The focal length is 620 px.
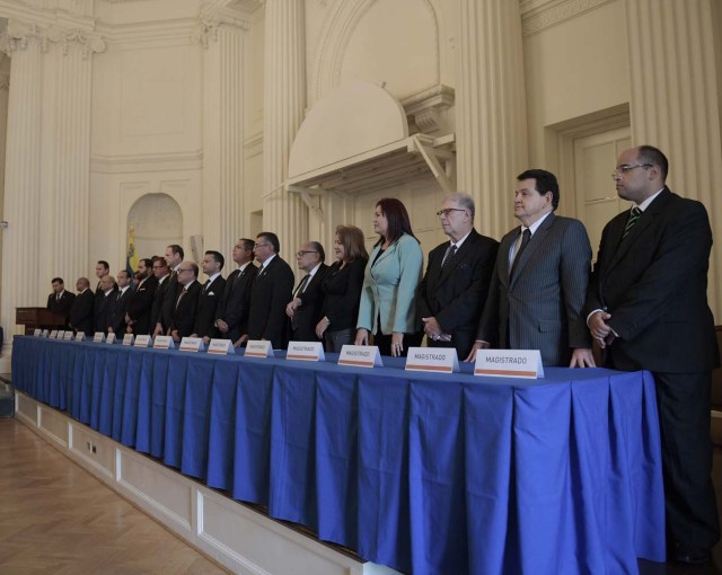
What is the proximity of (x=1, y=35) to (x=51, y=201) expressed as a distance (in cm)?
292

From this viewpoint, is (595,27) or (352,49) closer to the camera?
(595,27)

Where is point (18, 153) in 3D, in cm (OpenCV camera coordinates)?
(-555, -217, 1012)

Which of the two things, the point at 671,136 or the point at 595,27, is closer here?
the point at 671,136

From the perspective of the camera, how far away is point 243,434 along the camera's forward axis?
243 centimetres

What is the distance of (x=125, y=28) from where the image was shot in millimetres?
10758

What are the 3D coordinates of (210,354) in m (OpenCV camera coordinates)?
(-0.71, 0.32, 2.96)

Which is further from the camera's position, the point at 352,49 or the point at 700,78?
the point at 352,49

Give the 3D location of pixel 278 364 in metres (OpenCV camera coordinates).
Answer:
(-0.30, 0.28, 2.29)

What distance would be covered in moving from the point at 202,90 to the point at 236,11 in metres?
1.43

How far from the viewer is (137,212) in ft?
35.9

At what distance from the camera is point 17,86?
10.2 m

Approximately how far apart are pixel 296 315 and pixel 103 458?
5.33ft

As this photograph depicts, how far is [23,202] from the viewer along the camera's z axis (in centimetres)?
1011

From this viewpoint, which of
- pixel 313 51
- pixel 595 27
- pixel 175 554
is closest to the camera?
pixel 175 554

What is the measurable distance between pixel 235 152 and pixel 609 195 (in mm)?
6317

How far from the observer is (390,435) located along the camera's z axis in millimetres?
1783

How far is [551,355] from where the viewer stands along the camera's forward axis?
2318 millimetres

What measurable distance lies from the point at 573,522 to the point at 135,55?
11219 mm

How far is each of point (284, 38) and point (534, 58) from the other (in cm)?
386

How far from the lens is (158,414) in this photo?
319 centimetres

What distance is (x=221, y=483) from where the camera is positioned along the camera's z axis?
2.58 metres

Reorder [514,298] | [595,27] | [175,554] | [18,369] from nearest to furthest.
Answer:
[514,298], [175,554], [595,27], [18,369]
